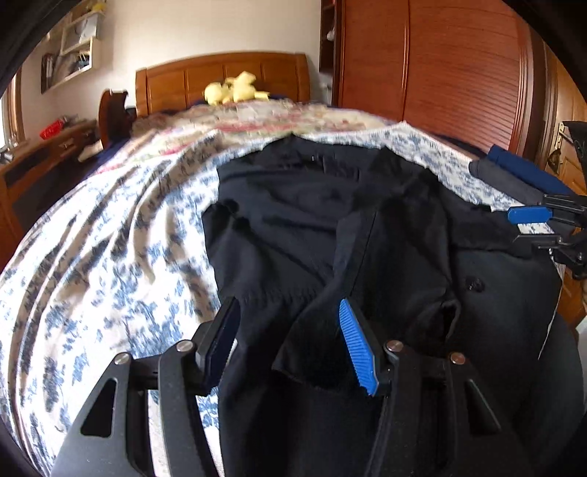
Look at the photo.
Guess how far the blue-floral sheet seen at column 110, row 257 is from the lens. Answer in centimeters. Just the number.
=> 21.5
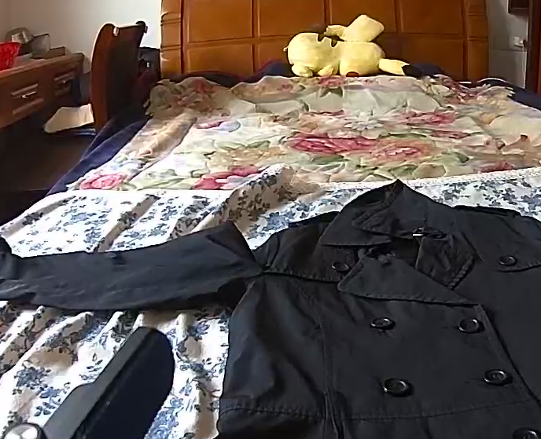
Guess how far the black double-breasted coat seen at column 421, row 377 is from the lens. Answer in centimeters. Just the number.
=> 41.0
